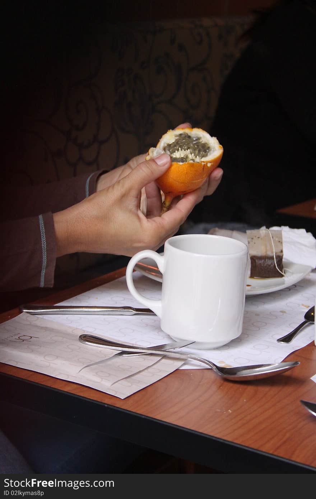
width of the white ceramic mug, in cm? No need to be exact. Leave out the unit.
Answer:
9
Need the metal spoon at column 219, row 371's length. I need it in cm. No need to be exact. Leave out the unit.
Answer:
17
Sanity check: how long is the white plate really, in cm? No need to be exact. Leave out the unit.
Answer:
17
